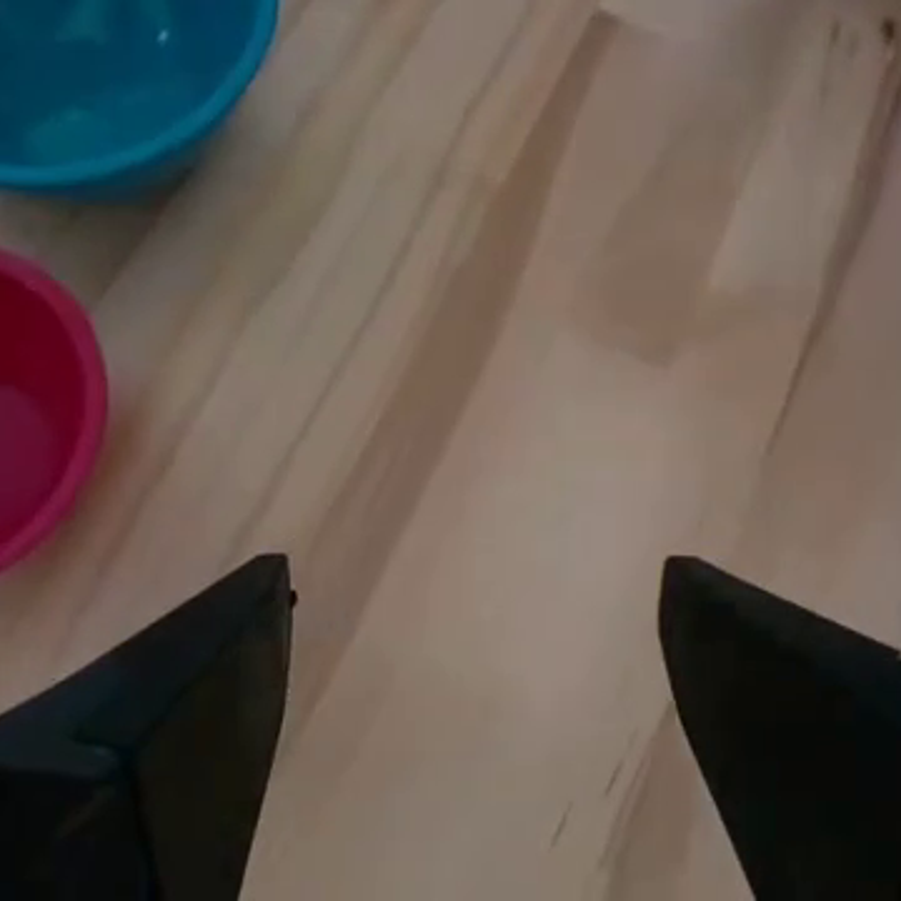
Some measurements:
For alignment with the blue bowl seen at 61,98, how should the TCP move across and up or down in its own frame?
=> Aligning the claw with the blue bowl seen at 61,98 in the gripper's frame takes 16.0 centimetres left and 8.2 centimetres up.
How much farther forward along the gripper's axis is the blue bowl seen at 61,98 than the fingertips?
=> The forward offset of the blue bowl seen at 61,98 from the gripper's fingertips along the gripper's pointing direction is 26.4 centimetres.
